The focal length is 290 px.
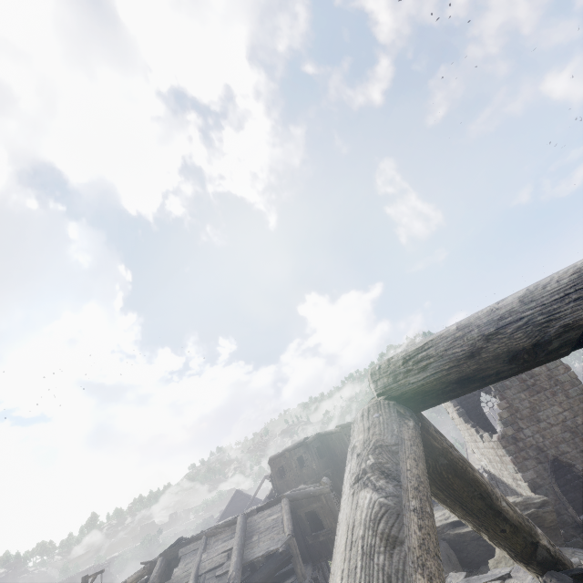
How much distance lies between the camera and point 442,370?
75.2 inches

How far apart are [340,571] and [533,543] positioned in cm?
317

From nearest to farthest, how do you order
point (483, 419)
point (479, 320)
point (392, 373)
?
1. point (479, 320)
2. point (392, 373)
3. point (483, 419)

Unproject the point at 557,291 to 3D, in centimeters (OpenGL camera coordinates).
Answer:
(150, 0, -164)

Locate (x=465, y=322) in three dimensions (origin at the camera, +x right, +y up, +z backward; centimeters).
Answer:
(118, -21, -197)

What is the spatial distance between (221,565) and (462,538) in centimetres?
1153

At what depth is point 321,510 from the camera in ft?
50.5

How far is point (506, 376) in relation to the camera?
1819 mm

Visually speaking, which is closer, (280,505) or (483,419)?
(280,505)

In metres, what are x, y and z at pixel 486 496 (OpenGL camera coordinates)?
(1.70, -1.79, -2.54)

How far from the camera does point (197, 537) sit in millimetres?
15445

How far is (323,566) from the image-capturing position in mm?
16984

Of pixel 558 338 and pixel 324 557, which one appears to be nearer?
pixel 558 338

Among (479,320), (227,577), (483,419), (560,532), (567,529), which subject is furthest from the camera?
(483,419)

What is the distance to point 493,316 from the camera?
1.83 metres

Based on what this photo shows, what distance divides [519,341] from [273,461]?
29354 mm

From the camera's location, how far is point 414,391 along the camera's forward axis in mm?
2008

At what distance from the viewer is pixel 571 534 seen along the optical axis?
46.3 ft

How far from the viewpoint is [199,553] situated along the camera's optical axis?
1433cm

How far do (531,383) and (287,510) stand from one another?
51.6 ft

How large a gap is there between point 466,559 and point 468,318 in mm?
19119

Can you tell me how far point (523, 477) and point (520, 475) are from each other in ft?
0.48

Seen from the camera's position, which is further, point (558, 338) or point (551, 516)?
point (551, 516)
